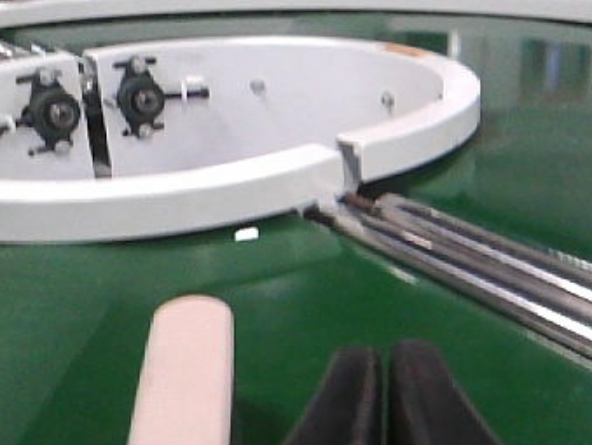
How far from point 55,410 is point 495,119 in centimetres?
60.6

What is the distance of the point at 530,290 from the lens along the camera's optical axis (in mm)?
536

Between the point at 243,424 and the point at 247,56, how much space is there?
0.800 meters

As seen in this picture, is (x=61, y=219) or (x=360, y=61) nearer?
(x=61, y=219)

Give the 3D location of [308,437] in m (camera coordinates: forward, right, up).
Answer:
(0.093, 0.001, -0.023)

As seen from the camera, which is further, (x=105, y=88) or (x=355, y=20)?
(x=355, y=20)

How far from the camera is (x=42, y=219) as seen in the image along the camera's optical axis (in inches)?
24.98

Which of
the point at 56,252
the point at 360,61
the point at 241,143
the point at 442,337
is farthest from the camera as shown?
the point at 241,143

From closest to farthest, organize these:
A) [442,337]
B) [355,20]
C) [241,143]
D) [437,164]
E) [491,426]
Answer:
1. [491,426]
2. [442,337]
3. [437,164]
4. [241,143]
5. [355,20]

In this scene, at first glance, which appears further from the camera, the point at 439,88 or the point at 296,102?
the point at 296,102

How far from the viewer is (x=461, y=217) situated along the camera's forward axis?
2.207ft

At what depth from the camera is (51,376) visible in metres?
0.483

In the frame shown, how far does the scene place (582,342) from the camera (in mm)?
475

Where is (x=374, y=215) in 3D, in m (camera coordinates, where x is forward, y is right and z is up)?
(0.671, 0.062, 0.005)

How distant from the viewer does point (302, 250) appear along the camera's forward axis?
0.616 metres

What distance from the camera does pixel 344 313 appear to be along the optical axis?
527mm

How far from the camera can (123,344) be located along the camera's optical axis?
0.509 meters

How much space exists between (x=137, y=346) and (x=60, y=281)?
0.111 meters

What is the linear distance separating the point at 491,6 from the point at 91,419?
129.2 centimetres

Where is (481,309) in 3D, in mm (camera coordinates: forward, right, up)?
(519, 113, -53)

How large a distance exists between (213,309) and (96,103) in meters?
0.762

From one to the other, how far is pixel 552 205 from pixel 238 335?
302 mm

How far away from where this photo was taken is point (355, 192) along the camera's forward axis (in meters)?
0.715
